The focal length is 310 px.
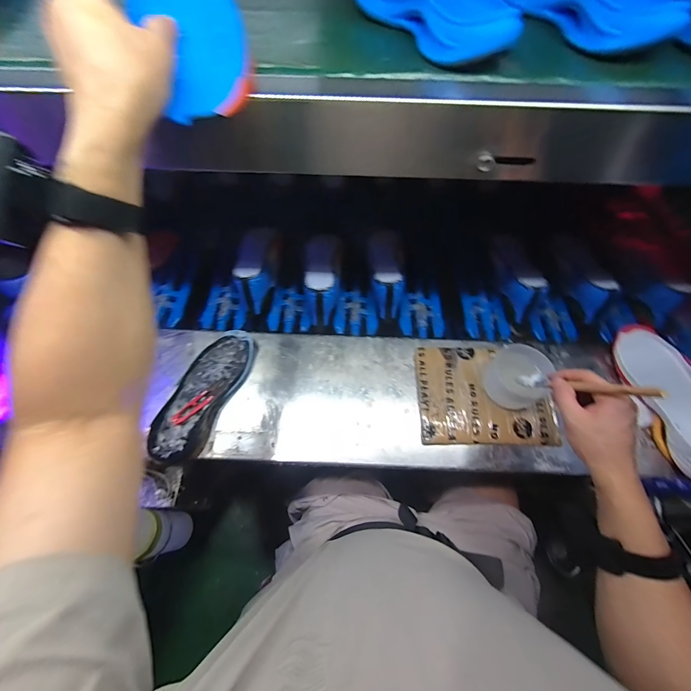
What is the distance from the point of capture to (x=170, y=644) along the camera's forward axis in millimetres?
900

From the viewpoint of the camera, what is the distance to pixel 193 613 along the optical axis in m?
0.964

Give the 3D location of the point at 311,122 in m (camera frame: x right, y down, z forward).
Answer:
(-0.077, -0.505, 0.708)

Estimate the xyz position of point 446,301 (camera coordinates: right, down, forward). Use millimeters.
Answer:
(256, -112, 791)

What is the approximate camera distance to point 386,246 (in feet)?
2.278

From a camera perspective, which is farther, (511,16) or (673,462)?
(673,462)

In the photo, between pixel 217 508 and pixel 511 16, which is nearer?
pixel 511 16

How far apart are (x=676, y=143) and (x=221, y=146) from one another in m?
0.988

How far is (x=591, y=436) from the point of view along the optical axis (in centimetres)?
36.2

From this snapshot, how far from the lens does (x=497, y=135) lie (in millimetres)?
562

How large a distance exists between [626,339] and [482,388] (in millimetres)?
322

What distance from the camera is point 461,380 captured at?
570 mm

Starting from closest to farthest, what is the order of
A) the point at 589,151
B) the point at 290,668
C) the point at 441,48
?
the point at 290,668 → the point at 441,48 → the point at 589,151

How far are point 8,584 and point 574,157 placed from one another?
3.973ft

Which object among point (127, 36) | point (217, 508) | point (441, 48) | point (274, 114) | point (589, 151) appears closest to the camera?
point (127, 36)

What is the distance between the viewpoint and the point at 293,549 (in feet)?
1.762

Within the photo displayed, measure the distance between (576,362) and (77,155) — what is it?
760 millimetres

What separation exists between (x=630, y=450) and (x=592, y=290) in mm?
426

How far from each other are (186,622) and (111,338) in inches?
44.77

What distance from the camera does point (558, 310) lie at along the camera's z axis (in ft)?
2.332

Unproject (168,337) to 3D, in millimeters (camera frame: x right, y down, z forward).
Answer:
(-344, -16, 610)

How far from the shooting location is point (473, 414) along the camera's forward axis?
0.536 m

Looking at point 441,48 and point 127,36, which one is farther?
point 441,48
